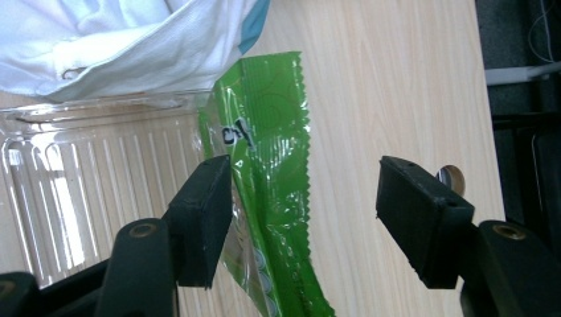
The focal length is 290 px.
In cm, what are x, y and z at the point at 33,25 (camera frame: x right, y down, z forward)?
(-13.8, -7.4, 16.0)

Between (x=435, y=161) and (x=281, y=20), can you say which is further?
(x=435, y=161)

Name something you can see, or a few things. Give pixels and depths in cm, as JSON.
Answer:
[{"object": "packet", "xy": [274, 192], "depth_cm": 10.2}]

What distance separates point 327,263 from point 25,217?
0.779ft

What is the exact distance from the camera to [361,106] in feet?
0.93

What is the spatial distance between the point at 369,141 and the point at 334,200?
0.227 feet

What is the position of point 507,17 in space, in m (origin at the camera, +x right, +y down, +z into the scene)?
(1.021, -0.632, 1.283)

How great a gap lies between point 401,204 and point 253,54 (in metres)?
0.20

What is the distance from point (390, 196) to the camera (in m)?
0.09

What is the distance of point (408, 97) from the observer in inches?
11.92

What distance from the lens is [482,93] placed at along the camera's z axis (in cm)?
34.1

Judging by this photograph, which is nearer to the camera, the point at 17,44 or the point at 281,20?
the point at 17,44

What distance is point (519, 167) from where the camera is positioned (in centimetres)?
77.6

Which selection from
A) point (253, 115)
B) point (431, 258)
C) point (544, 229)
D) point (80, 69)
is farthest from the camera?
point (544, 229)

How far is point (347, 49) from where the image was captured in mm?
278

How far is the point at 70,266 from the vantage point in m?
0.20

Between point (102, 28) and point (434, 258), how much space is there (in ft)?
0.75

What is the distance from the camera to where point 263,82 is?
0.10 meters
